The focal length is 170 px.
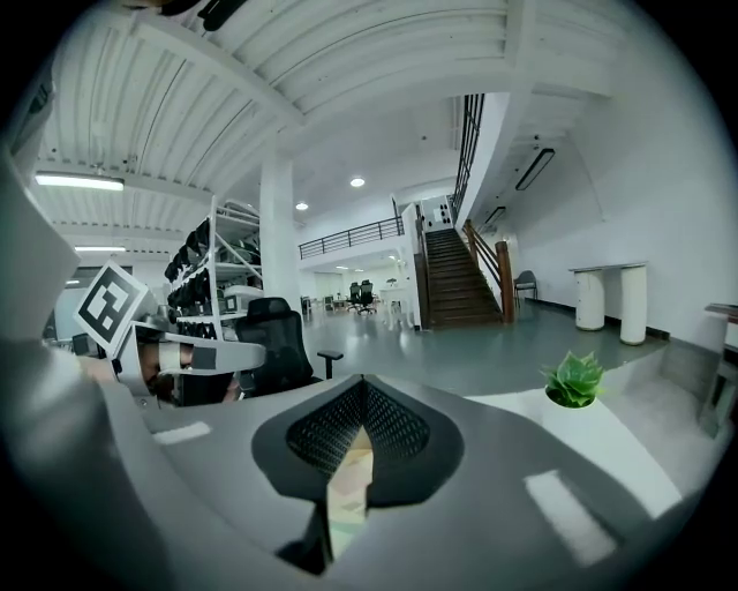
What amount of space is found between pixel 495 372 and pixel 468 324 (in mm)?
1445

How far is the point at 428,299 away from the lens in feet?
9.290

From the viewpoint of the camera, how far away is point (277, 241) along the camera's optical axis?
1.396 metres

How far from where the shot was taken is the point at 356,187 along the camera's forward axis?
551.1cm

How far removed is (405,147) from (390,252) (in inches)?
126.31

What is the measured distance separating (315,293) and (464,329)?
196.24 inches

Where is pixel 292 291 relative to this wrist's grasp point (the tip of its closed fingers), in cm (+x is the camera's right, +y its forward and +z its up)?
(-65.6, 137.9, 5.0)

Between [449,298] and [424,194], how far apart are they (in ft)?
13.818

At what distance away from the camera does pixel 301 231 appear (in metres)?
6.927

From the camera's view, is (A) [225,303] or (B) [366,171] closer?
(A) [225,303]

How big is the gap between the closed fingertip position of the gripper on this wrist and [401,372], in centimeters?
167.2

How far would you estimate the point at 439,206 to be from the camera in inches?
214.23

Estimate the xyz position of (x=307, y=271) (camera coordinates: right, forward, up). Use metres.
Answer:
(-2.277, 6.476, 0.738)

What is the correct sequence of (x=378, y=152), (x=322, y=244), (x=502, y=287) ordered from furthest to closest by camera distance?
(x=322, y=244) > (x=378, y=152) > (x=502, y=287)

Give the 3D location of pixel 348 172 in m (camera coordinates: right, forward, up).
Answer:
(-0.551, 4.766, 3.647)

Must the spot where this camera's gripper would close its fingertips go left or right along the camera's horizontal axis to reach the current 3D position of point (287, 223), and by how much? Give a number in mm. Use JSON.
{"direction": "left", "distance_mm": 736}

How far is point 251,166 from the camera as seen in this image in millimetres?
1551

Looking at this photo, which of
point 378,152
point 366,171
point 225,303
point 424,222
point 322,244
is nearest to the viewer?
point 225,303

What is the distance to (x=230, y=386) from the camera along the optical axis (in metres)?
0.146

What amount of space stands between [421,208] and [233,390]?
6619 millimetres

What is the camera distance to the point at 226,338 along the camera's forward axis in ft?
4.411

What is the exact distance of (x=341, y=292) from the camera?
596.5cm

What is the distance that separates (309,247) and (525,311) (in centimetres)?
707.4

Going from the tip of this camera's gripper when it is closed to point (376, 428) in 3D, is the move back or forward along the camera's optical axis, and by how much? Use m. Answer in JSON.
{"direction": "back", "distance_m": 0.021}

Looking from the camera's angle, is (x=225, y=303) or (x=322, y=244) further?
(x=322, y=244)

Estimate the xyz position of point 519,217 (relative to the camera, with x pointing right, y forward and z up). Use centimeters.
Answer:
(307.3, 269.9, 148.0)

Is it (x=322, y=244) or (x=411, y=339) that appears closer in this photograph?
(x=411, y=339)
